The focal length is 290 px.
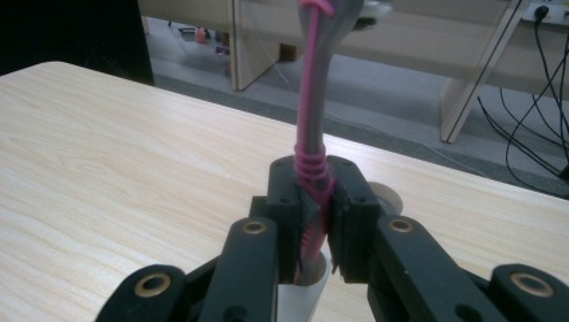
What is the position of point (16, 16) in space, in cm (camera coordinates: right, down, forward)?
(-93.6, -50.5, 102.0)

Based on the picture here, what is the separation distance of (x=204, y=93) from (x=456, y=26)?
4.095 feet

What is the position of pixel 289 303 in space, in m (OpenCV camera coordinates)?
(0.002, 0.042, 0.085)

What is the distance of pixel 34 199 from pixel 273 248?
0.947 ft

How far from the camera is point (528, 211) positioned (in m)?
0.274

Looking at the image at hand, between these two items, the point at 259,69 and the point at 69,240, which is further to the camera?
the point at 259,69

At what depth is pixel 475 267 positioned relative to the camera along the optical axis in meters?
0.226

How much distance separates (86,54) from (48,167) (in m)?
1.217

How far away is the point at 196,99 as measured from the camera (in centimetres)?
39.6

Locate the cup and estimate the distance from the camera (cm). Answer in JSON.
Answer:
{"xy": [302, 298], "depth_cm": 8.6}

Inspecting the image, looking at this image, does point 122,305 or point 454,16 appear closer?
point 122,305

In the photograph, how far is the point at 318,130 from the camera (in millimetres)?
79

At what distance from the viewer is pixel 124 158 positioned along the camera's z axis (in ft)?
0.976

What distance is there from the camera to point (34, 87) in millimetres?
398

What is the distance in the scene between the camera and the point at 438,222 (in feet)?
0.847

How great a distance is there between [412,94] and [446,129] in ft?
1.493

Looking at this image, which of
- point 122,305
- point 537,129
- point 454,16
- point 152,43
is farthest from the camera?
point 152,43

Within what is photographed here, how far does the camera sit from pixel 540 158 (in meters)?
1.338
